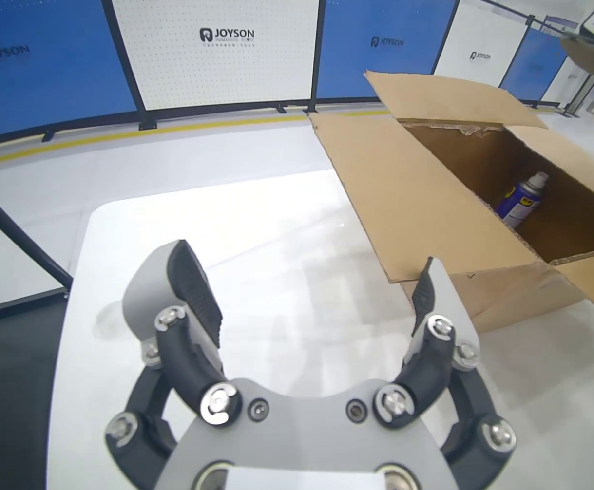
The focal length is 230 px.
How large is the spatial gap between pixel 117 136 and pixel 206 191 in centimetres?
200.7

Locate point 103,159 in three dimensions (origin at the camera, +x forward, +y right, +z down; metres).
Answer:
(1.595, -1.338, -0.590)

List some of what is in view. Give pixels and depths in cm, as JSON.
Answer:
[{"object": "blue spray can", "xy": [521, 197], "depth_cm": 31.6}, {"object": "box", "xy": [428, 203], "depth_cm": 18.4}]

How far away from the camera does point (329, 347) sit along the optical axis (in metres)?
0.260

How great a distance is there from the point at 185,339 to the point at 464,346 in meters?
0.093

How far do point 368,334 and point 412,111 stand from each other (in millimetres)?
293

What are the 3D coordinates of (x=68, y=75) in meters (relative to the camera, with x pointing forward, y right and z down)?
(1.521, -1.588, -1.170)

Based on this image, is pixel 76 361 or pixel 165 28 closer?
pixel 76 361

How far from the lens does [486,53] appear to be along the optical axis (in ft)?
7.923

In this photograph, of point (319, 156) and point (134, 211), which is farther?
point (319, 156)

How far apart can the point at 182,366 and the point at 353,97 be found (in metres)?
2.906

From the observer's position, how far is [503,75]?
2.718 m

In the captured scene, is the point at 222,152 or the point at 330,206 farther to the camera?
the point at 222,152

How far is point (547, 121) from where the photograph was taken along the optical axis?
2972 millimetres

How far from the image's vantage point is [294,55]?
1.943 meters

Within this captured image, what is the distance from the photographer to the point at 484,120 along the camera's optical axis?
308mm

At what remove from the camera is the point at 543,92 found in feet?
10.227

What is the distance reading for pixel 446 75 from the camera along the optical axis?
2.524 meters
